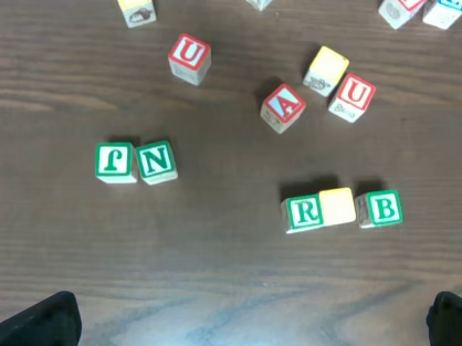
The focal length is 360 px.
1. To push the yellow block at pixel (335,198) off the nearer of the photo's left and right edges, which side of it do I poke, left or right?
left
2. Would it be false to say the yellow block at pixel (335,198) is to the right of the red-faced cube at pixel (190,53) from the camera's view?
no
